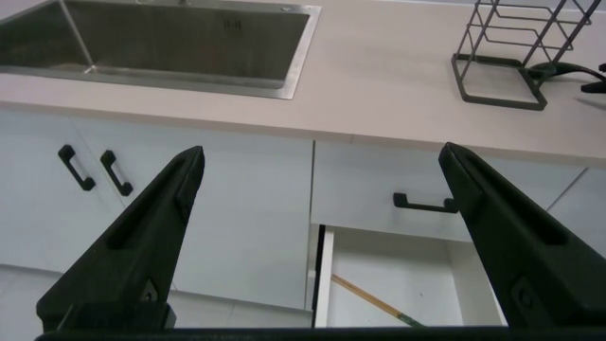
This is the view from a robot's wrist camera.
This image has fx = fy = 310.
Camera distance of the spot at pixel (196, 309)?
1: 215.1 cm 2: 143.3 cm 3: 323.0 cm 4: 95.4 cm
4: 95.4 cm
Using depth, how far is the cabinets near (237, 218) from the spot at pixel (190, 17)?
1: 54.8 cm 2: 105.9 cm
1: 54.8 cm
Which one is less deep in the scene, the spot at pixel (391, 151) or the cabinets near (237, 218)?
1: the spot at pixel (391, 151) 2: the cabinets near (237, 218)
1: the spot at pixel (391, 151)
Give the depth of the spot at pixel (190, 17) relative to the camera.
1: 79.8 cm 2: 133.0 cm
1: 79.8 cm
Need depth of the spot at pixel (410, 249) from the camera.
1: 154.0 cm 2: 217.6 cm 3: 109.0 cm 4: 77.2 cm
4: 77.2 cm
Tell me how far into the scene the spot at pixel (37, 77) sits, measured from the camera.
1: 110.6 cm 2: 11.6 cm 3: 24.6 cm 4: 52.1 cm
4: 52.1 cm
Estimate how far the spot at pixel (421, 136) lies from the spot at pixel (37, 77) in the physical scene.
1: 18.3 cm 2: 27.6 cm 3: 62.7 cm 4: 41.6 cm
3: 62.7 cm
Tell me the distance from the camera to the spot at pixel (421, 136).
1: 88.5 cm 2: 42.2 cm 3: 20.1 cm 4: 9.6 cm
2: 42.2 cm
